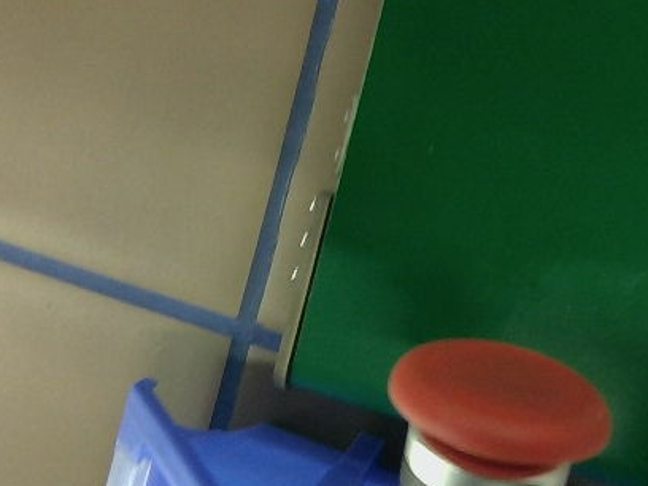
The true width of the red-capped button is 4 centimetres.
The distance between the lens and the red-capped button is 14 centimetres.
